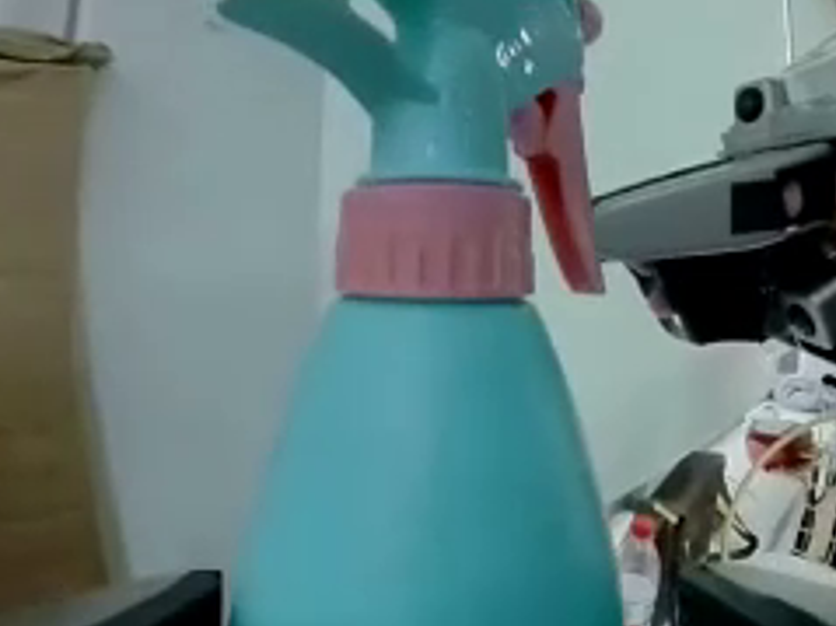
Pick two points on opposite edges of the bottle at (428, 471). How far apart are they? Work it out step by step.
Actual size ≈ 4.6 cm
Opposite edges: (268, 473), (590, 470)
Size in pixels = √((590 - 268)² + (473 - 470)²) = 322 px
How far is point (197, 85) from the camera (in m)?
0.172
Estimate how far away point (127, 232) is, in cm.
16.2
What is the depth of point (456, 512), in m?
0.063
